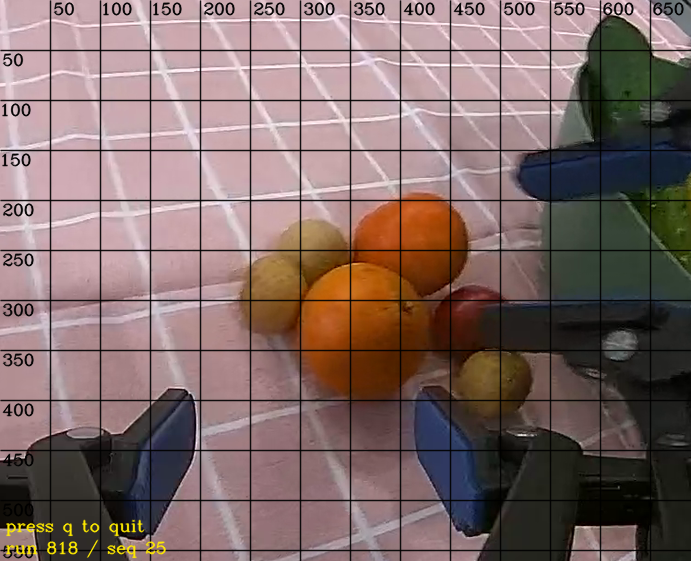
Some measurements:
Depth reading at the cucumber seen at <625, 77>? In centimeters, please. Approximately 24.8 cm.
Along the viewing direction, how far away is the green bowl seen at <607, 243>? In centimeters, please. Maybe 22.0 cm.
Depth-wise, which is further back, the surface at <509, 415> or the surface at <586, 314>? That's the surface at <509, 415>.
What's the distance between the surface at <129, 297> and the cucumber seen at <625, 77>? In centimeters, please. 20.6 cm or so.
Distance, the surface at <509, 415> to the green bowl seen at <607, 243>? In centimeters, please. 7.0 cm or so.
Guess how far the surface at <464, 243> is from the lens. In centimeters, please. Looks like 24.6 cm.
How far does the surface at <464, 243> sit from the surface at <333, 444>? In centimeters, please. ~8.6 cm
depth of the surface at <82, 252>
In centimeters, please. Around 23.1 cm.
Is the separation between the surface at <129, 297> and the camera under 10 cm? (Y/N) N
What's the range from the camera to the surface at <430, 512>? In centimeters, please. Its depth is about 21.0 cm.
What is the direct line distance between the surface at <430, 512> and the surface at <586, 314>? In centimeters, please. I get 9.4 cm.
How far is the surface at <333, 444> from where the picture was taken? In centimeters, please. Maybe 21.6 cm.
